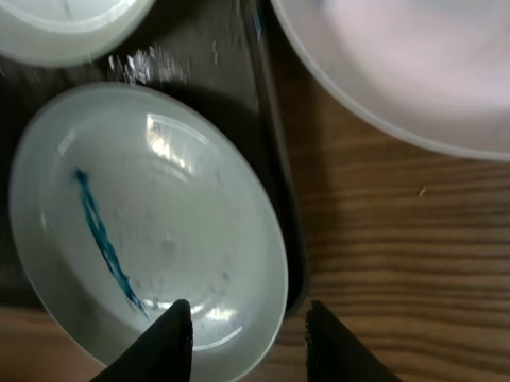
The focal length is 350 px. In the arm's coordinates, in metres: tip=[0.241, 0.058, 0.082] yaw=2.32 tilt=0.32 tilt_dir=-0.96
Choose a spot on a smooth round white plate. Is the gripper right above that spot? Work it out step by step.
Smooth round white plate: at (186, 215)
Where the gripper would land: (305, 195)
Error right in the image: about -0.062 m
Error up in the image: about -0.017 m
Image right, in the arm's axes = (cos(yaw), sin(yaw)) = (cos(2.32), sin(2.32)) = (-0.681, 0.732)
Image up, in the arm's axes = (-sin(yaw), cos(yaw)) = (-0.732, -0.681)
Move = error right * image right + error up * image up = -0.062 * (-0.681, 0.732) + (-0.017) * (-0.732, -0.681) = (0.055, -0.034) m
Target = tip + move = (0.241, 0.058) + (0.055, -0.034) = (0.296, 0.024) m
Distance to move = sqrt(0.055^2 + (-0.034)^2) = 0.065 m
Lined up (within 0.02 m)? 0.065 >= 0.02, so no
